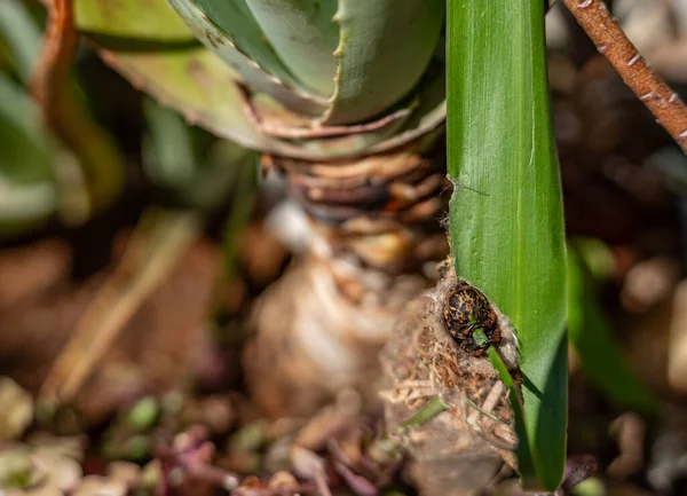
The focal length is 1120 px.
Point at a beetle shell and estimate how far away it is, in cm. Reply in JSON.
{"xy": [471, 319], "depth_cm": 24.0}
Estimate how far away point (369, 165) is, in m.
0.286
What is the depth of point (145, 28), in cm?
30.4
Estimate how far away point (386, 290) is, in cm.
33.3
